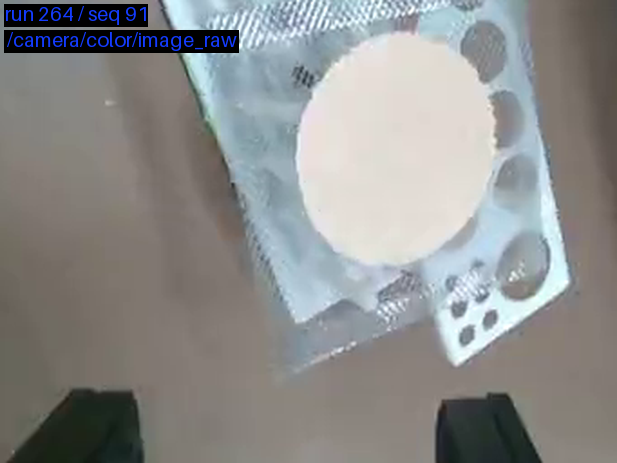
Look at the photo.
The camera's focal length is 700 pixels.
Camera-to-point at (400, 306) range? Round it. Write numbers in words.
twenty-seven centimetres
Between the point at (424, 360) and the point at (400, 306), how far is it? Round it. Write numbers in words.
fifteen centimetres
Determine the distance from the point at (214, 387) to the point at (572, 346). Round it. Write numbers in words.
twenty-four centimetres
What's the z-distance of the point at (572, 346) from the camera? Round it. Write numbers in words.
forty-six centimetres
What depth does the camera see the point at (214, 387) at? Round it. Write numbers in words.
thirty-five centimetres
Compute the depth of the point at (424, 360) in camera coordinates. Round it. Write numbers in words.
forty centimetres
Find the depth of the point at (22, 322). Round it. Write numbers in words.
thirty centimetres
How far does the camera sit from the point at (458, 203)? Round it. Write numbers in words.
twenty-six centimetres
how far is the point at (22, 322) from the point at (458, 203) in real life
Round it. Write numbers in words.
nineteen centimetres
